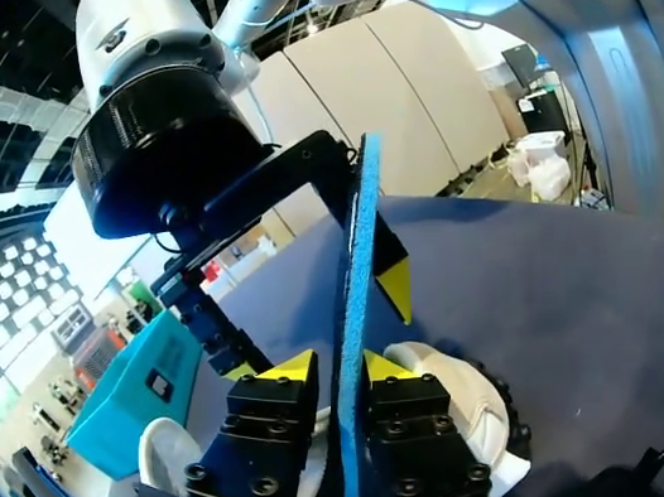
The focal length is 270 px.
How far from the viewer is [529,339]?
0.164 metres

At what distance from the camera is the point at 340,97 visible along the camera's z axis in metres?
1.908

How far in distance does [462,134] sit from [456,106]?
0.927 ft

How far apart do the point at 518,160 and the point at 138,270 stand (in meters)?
3.447

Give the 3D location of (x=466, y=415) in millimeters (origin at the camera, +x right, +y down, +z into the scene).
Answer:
(48, 60, 73)

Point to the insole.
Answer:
(357, 256)

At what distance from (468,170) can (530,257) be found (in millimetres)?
2489

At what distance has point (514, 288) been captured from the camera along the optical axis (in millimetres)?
216

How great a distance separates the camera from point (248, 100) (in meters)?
1.802

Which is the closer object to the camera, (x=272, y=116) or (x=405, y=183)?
(x=272, y=116)

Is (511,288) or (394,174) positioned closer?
(511,288)

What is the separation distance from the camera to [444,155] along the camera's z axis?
7.315 feet

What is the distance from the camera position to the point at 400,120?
2059 mm

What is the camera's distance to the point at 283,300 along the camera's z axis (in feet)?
1.805

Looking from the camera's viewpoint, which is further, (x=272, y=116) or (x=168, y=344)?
(x=272, y=116)

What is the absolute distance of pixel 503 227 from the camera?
299 millimetres

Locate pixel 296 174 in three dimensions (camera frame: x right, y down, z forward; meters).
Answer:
(-0.017, -0.034, 0.119)

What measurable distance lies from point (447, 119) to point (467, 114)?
0.266 metres
